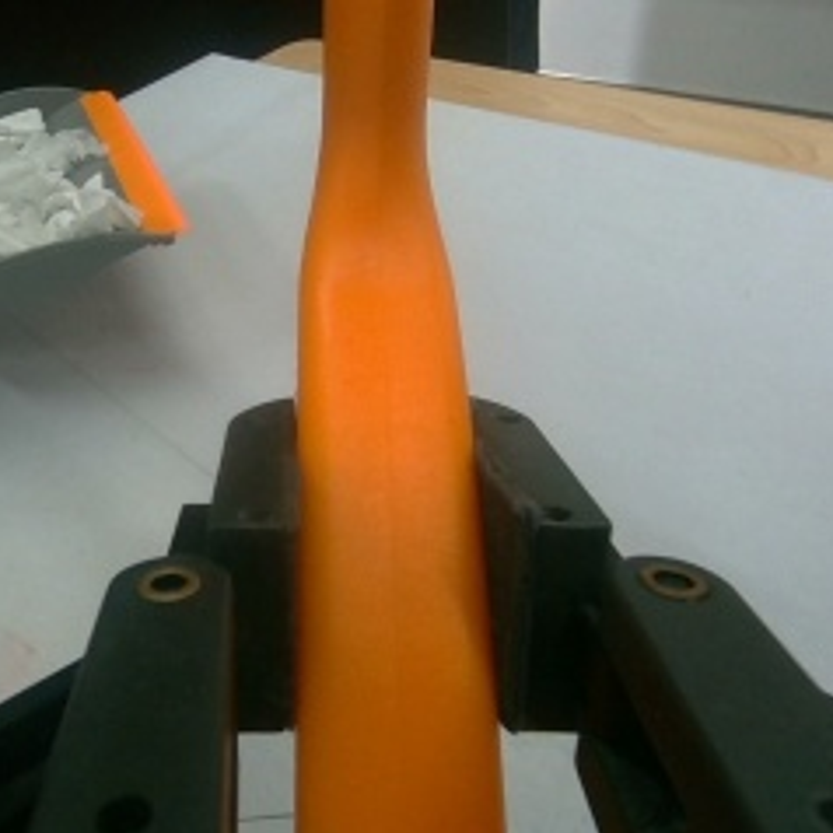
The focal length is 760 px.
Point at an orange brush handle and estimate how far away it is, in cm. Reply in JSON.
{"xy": [397, 719], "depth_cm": 7.7}
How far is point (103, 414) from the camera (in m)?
0.33
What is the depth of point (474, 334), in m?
0.32
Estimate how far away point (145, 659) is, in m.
0.06
